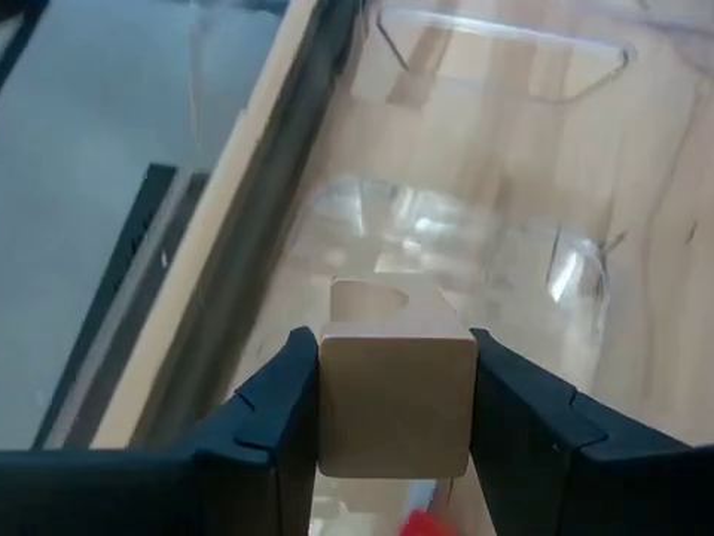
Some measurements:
What distance separates the surface at (335, 435) from the camera?
Answer:
93 mm
What's the camera's distance to the tan arch block at (396, 390)?
Answer:
91 mm
For this image, determine the depth of the surface at (557, 189).
Answer:
226 mm
For this image, determine the depth of the surface at (652, 207).
Answer:
219 mm
Along the viewing direction, how far away is the surface at (243, 447)?
Answer:
58 mm
Let me know the depth of the surface at (317, 241).
Answer:
229 mm
